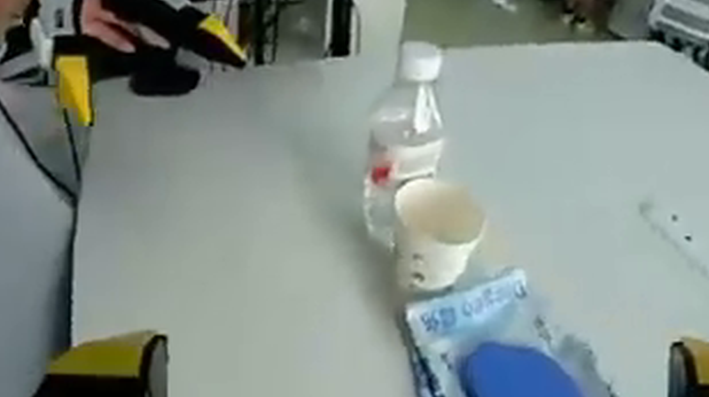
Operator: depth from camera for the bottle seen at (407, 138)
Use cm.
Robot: Its depth is about 36.3 centimeters.
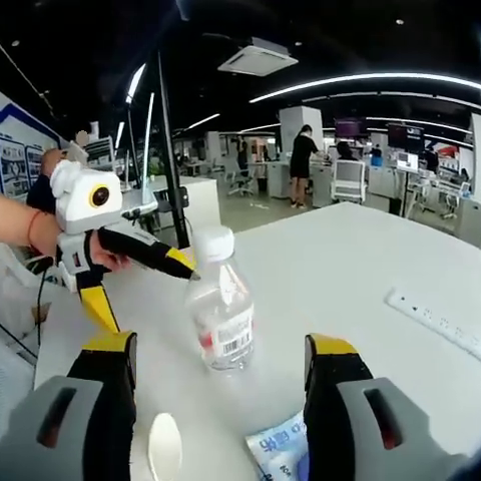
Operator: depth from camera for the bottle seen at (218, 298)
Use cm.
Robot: Its depth is about 16.2 centimeters.
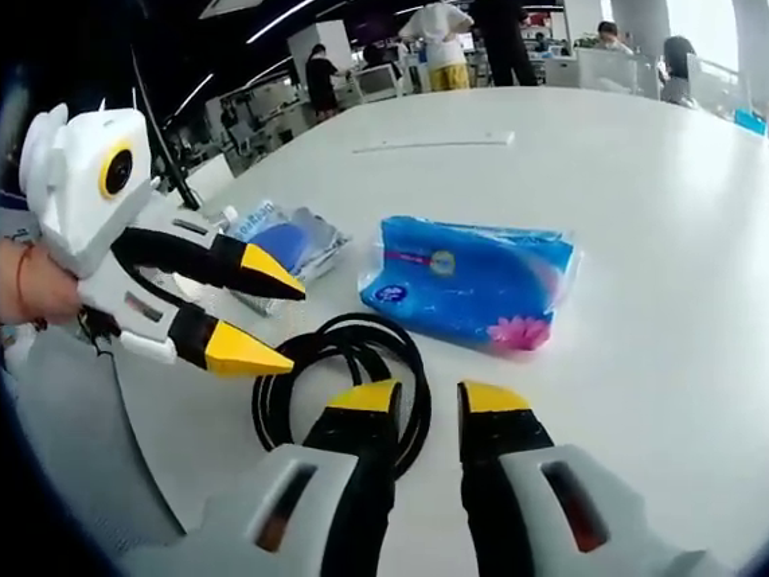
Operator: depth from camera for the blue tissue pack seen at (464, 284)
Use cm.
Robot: Its depth is about 18.6 centimeters.
